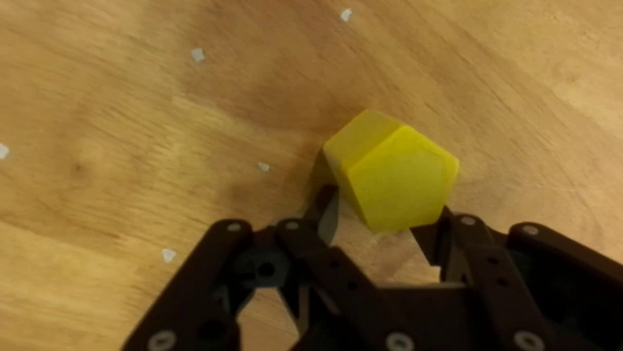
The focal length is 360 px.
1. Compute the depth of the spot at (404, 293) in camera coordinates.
Close to 94 mm.
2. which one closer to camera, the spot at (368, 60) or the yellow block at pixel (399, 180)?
The yellow block at pixel (399, 180) sits closer.
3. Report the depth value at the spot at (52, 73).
Around 140 mm.
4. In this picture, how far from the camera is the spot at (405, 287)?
Around 97 mm.
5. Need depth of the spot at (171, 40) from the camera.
The camera is 144 mm from the spot at (171, 40).
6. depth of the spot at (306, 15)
Estimated at 148 mm.
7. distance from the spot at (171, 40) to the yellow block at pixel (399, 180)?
The distance is about 105 mm.
